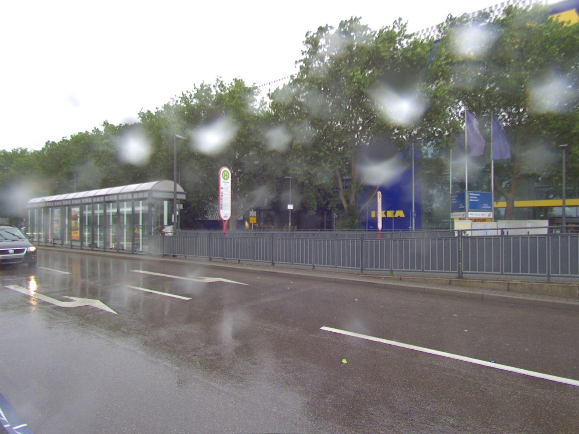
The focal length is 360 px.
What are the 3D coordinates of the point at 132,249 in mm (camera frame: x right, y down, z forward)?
(-6832, 1362, 15484)

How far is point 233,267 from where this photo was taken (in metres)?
10.6

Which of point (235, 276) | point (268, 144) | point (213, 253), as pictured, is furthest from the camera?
point (268, 144)

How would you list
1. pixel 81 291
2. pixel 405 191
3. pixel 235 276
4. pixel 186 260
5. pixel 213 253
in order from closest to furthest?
1. pixel 235 276
2. pixel 213 253
3. pixel 186 260
4. pixel 81 291
5. pixel 405 191

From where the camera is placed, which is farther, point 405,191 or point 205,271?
point 405,191

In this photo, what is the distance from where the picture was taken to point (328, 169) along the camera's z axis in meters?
30.7

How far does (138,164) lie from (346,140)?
1094 inches

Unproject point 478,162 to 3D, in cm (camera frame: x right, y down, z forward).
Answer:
(1908, -535, 3720)

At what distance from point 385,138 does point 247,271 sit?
70.7ft

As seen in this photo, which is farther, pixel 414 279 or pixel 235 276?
pixel 235 276

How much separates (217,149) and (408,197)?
108 ft

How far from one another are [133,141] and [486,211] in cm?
4045

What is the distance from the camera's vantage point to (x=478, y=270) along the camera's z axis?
23.3 feet

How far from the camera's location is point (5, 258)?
12.0 m

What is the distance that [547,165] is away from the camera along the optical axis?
29767 mm

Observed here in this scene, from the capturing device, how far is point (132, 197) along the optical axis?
1544cm

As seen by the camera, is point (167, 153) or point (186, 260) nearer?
point (186, 260)

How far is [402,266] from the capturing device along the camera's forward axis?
801cm

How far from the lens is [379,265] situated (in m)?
8.37

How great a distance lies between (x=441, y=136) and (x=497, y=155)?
293 inches

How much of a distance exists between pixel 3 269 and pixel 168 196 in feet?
20.5

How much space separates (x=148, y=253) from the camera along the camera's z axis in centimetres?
1648

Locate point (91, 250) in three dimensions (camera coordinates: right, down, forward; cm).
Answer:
(-1011, 169, 1806)
